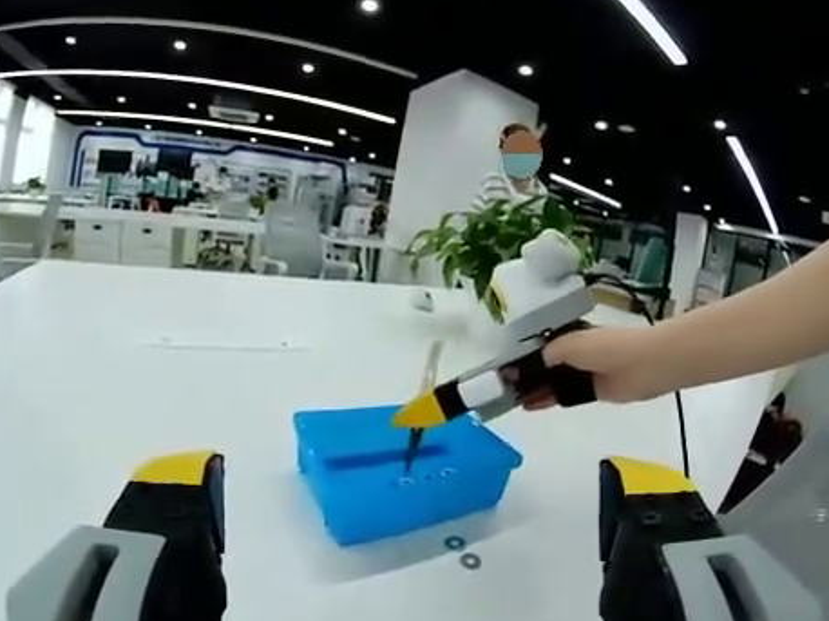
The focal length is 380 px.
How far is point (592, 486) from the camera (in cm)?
32.6
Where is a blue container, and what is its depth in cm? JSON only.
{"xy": [352, 455], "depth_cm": 32.9}
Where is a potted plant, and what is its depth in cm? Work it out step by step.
Position in the image: (469, 243)
Edges: (447, 283), (567, 209)
Apparent size = √((567 − 447)² + (283 − 209)²) = 141 px
Real size ≈ 32.1 cm
Depth = focal length × real size / apparent size = 380 × 32.1 / 141 = 86.5 cm
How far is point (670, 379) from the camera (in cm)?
22.3
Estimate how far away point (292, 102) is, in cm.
450.6
